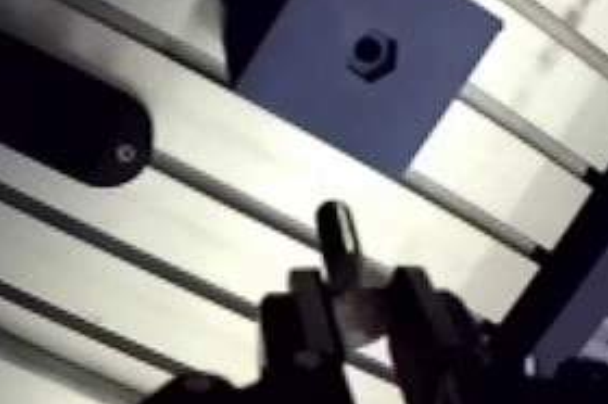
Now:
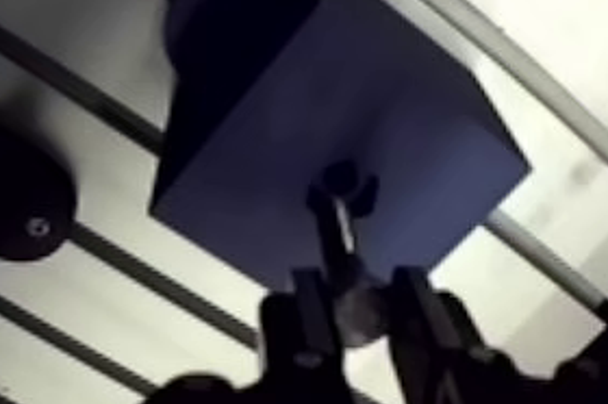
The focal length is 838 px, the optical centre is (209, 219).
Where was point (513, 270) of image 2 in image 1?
[507, 147]
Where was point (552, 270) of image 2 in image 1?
[540, 144]
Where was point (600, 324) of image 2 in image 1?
[587, 189]
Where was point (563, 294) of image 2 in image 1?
[552, 165]
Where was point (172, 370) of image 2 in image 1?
[247, 277]
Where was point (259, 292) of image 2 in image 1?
[307, 190]
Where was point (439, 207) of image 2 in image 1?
[441, 61]
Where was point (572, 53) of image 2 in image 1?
out of view
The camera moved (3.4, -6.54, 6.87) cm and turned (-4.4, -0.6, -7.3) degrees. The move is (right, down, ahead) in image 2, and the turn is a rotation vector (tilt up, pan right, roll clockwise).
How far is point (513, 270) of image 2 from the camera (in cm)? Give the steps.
In image 1: (507, 147)
Lens distortion: too large to triangulate
Depth ~ 31.1 cm
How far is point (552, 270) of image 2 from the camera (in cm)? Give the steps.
In image 1: (540, 144)
Lens distortion: too large to triangulate
Depth ~ 31.9 cm
